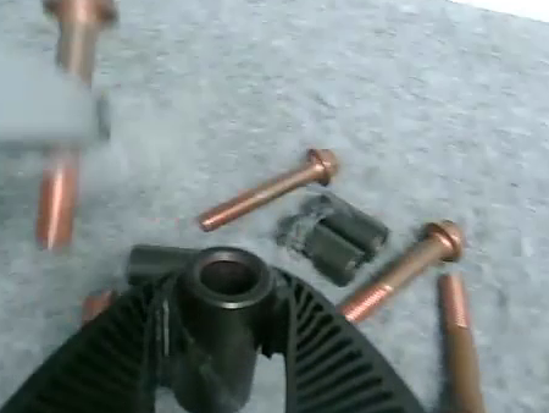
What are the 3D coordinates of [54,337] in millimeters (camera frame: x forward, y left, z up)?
(209, 84, -50)

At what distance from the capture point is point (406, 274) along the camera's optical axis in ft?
0.75

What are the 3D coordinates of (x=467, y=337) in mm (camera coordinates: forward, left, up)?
(214, -73, -49)

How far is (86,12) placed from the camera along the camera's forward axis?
14.1 cm

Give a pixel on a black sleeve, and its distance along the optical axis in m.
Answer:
(220,307), 0.105 m

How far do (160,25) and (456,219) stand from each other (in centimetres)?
23.4

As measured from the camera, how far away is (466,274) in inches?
9.56

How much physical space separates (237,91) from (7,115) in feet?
0.77

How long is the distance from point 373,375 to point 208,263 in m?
0.04

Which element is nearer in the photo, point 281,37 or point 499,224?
point 499,224

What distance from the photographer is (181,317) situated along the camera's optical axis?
11.2 centimetres

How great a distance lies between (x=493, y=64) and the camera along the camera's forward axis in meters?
0.36

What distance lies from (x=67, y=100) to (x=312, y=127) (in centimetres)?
20.4

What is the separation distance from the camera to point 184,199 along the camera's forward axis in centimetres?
26.1

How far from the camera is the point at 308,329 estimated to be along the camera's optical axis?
10.6cm

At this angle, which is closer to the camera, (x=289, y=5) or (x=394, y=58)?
(x=394, y=58)

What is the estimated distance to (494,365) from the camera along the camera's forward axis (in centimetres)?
21.5

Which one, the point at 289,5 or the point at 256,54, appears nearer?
the point at 256,54
